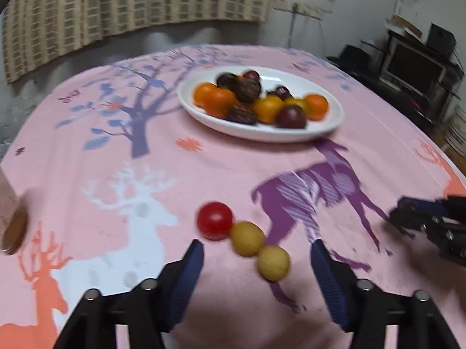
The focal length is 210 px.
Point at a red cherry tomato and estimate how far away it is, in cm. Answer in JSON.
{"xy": [214, 220], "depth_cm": 15.3}
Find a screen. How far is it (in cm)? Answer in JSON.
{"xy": [415, 67], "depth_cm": 91.5}
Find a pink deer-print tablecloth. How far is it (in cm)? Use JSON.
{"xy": [225, 179], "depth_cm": 20.8}
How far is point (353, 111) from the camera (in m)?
0.359
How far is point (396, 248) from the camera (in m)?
0.176
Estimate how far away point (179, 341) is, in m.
0.108
